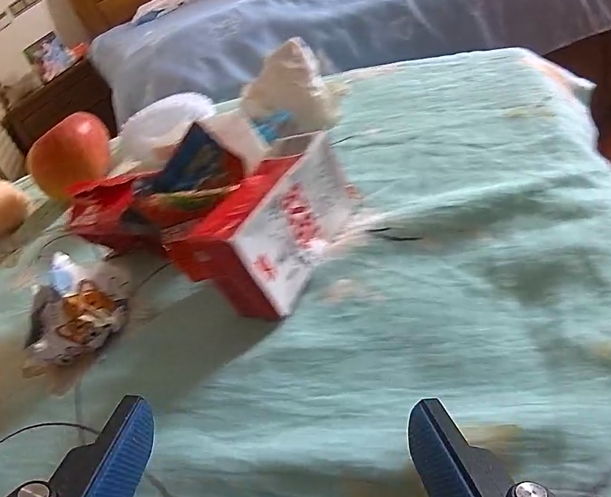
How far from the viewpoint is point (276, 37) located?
0.547 m

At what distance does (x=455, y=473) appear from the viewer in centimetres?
8.3

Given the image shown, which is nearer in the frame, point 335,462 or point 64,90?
point 335,462

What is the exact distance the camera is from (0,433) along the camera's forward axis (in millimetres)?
203

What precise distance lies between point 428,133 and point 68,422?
10.51 inches

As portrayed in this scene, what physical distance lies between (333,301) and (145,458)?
112mm

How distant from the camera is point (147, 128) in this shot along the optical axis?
35.8 cm

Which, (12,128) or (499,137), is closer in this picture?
(499,137)

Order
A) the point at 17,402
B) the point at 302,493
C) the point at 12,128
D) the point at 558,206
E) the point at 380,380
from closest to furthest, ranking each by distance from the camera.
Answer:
the point at 302,493, the point at 380,380, the point at 558,206, the point at 17,402, the point at 12,128

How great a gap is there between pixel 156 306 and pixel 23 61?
2497mm

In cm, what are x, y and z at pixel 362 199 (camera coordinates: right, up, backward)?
(3.1, 2.7, -24.7)

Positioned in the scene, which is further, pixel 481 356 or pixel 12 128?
pixel 12 128

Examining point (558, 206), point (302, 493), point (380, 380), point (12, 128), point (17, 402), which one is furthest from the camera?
point (12, 128)

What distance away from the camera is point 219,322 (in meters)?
0.212

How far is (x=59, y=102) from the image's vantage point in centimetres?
189.6

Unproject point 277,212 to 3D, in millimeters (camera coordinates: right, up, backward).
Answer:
(-12, 16, -196)

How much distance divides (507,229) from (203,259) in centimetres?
13.7

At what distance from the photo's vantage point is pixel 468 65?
33.8 centimetres

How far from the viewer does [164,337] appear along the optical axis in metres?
0.218

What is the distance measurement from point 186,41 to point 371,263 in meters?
0.506

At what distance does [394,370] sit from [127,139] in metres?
0.308

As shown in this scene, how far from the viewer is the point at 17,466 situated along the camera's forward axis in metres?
0.181

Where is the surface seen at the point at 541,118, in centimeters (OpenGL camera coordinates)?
(14.7, 8.3, -24.7)
